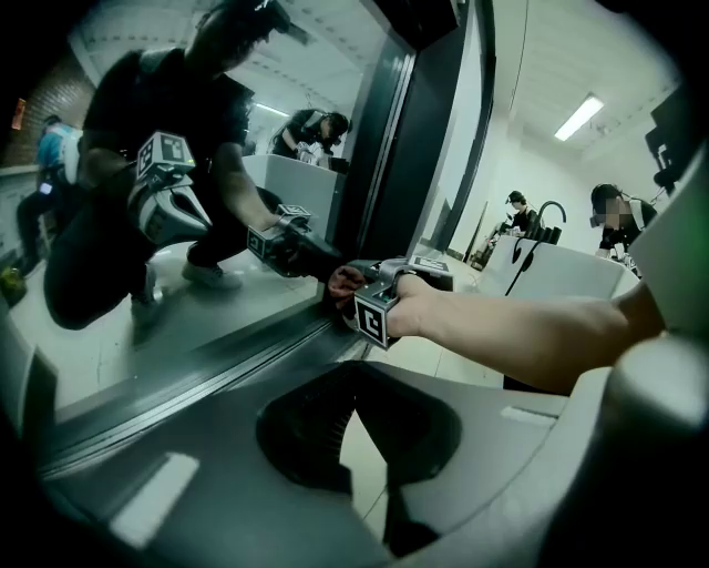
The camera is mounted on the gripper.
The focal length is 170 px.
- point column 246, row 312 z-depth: 22 inches
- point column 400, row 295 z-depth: 8 inches
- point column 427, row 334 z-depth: 7 inches
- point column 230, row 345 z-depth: 11 inches
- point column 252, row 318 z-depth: 21 inches
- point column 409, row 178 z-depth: 12 inches
